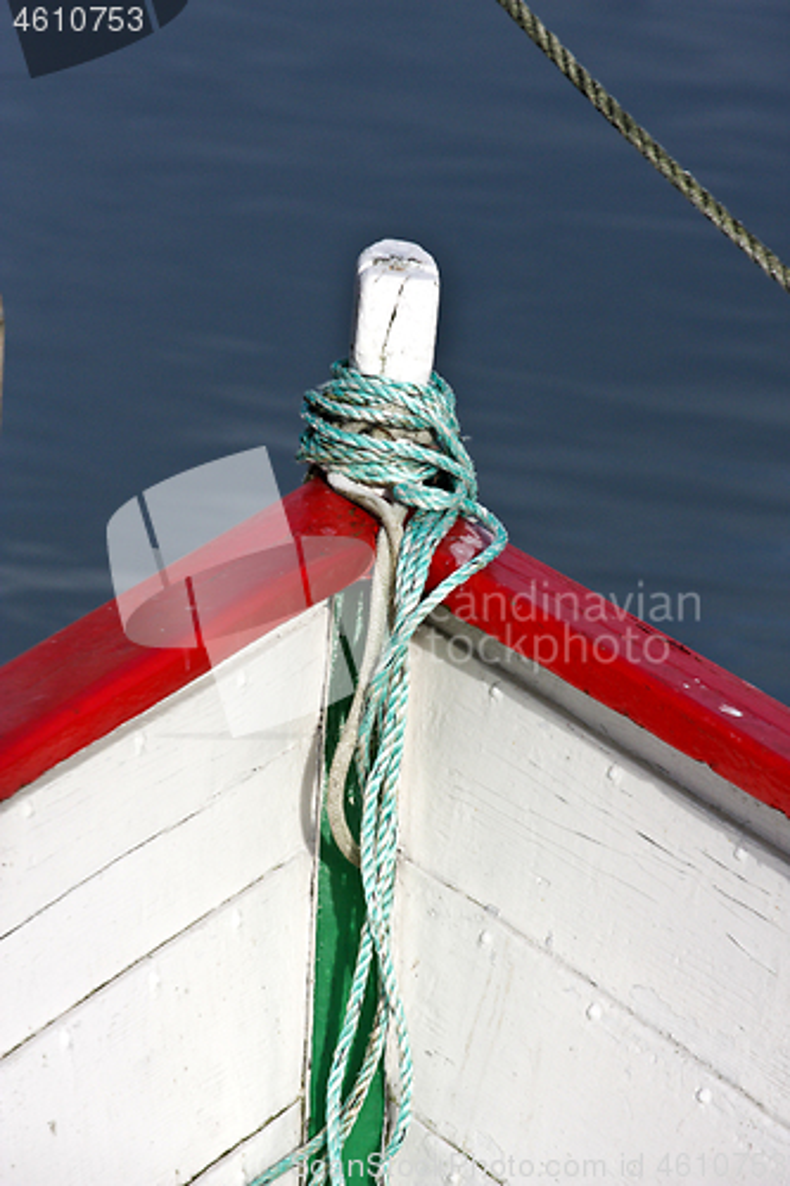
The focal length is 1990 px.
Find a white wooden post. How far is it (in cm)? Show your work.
Pixel: (395, 311)
Edge pixels: (395, 378), (397, 240)
Size in the image = sqrt((397 - 395)^2 + (378 - 240)^2) = 138 px
Physical size ≈ 12.6 cm
Distance = focal length * physical size / size in the image = 1990 * 12.6 / 138 = 181.7 cm
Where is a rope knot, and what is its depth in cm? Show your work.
Pixel: (390, 437)
Edge pixels: (304, 397), (475, 480)
Size in the image = sqrt((475 - 304)^2 + (480 - 397)^2) = 190 px
Physical size ≈ 17.5 cm
Distance = focal length * physical size / size in the image = 1990 * 17.5 / 190 = 183.3 cm
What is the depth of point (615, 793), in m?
1.815
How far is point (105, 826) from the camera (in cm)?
173.2
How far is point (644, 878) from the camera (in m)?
1.818
